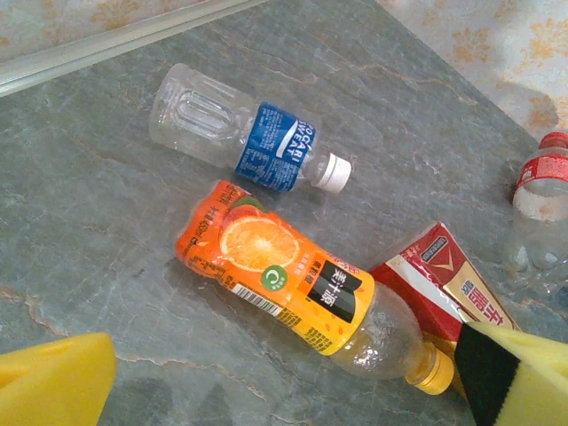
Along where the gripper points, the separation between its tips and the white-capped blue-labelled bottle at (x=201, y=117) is 7.4 inches.
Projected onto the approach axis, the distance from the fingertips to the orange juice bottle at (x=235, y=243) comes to 4.4 inches.
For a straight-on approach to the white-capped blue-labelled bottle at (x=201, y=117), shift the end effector 2.4 inches to the left and 1.0 inches up.
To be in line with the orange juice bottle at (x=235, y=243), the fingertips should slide 1.2 inches to the left.
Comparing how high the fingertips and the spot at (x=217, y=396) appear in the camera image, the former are higher.
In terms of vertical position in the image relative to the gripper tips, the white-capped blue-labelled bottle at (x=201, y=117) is further up.
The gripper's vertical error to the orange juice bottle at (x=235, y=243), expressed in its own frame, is 1.4 inches down.
